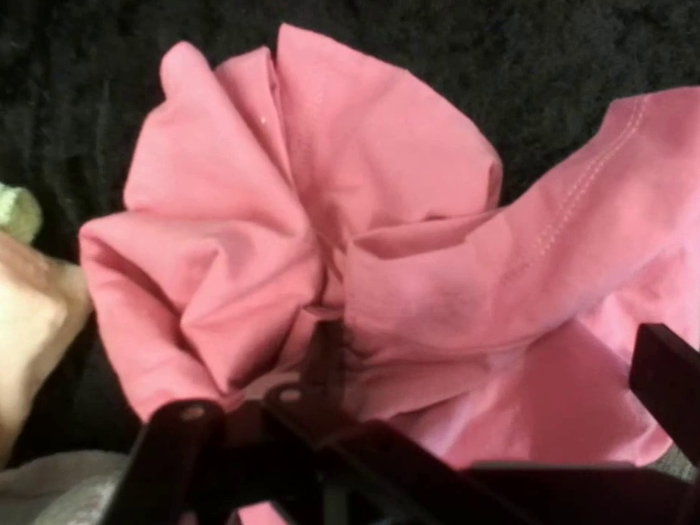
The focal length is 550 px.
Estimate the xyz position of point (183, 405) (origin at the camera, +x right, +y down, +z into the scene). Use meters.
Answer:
(-0.033, 0.029, 0.111)

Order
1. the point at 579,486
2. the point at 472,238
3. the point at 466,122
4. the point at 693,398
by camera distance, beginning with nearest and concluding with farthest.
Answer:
the point at 579,486, the point at 693,398, the point at 472,238, the point at 466,122

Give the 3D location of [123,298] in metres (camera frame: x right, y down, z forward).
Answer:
(-0.066, 0.011, 0.166)

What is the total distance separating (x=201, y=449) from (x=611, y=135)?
0.138 metres

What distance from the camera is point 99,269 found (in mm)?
169

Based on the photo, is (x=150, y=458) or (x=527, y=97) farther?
(x=527, y=97)

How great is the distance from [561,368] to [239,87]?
133 mm

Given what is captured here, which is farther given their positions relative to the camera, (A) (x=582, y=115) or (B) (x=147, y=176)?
(A) (x=582, y=115)

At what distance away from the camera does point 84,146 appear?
0.197m

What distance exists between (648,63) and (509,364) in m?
0.127

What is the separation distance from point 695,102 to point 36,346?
21.4 cm

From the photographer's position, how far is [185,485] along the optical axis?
0.090 m

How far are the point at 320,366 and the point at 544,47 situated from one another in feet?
0.472

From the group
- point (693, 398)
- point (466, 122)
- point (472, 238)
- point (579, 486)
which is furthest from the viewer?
point (466, 122)

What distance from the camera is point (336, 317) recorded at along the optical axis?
16.6 cm

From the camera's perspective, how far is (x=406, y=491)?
80mm

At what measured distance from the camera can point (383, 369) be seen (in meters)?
0.163

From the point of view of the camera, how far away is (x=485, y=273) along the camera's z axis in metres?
0.159

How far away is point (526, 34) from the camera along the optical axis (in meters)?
0.194

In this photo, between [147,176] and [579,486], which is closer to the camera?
[579,486]

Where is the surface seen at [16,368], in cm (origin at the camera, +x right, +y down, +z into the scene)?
(-10.7, 3.4, 18.3)

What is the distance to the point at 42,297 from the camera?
183 millimetres

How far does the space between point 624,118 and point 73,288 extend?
18.8 cm
